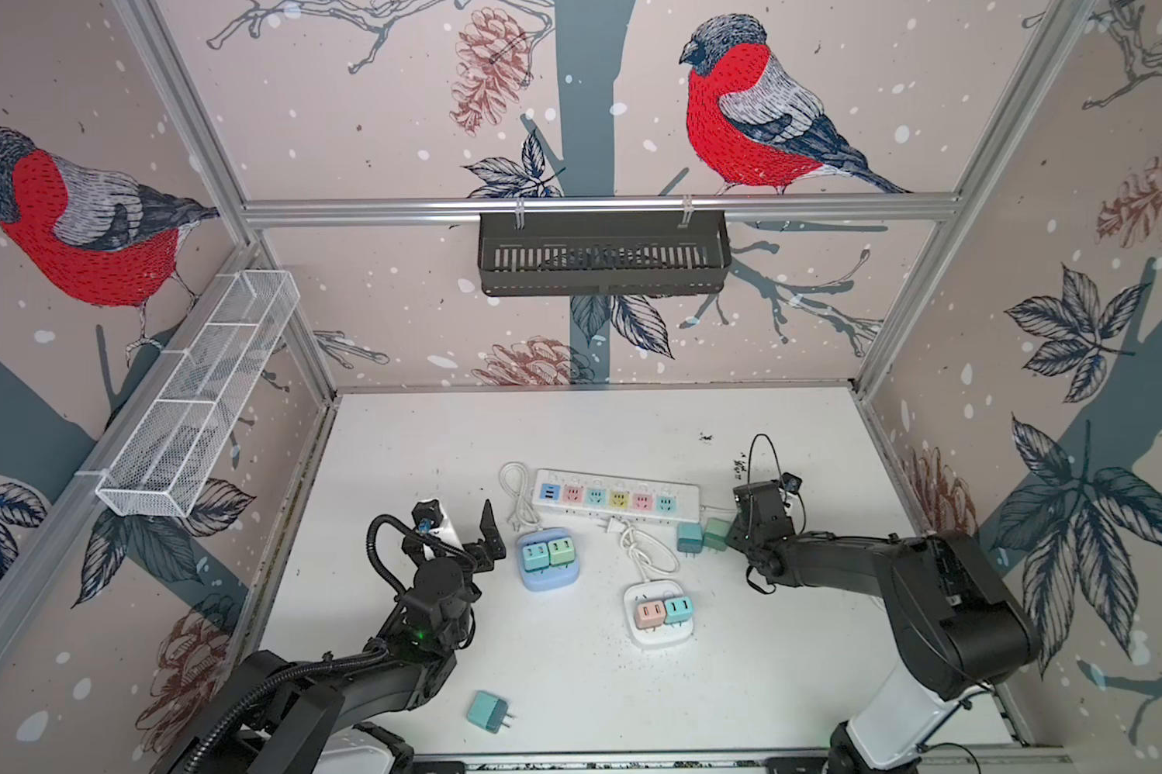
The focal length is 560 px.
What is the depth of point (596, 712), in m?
0.82
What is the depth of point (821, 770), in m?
0.76
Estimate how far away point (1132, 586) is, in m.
0.66
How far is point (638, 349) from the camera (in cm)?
121.0
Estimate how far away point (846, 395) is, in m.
1.23
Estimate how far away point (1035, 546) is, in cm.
80.2
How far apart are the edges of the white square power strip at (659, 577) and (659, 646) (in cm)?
10.6
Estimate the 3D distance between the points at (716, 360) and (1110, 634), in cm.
75.5
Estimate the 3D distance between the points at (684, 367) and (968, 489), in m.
0.56
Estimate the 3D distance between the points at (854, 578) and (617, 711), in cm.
40.6
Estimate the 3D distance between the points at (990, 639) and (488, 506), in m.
0.60
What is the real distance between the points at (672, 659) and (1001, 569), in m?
0.52
